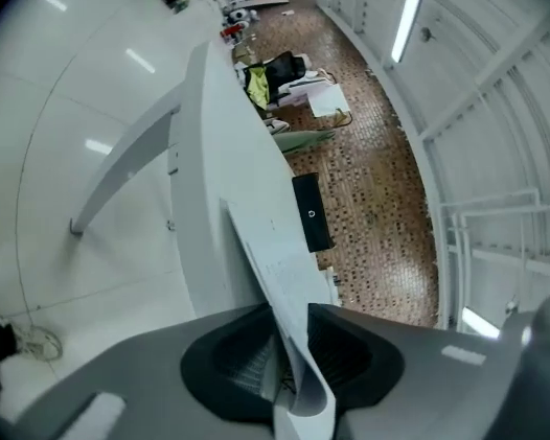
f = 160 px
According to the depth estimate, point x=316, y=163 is 2.16 meters from the camera.
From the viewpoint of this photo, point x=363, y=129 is 1.96 meters away.
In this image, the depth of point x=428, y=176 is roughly 1.63 meters.
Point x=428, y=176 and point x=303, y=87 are 2.09 meters apart.
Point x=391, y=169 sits 1.83 meters from the camera.
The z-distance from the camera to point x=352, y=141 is 2.00 meters.
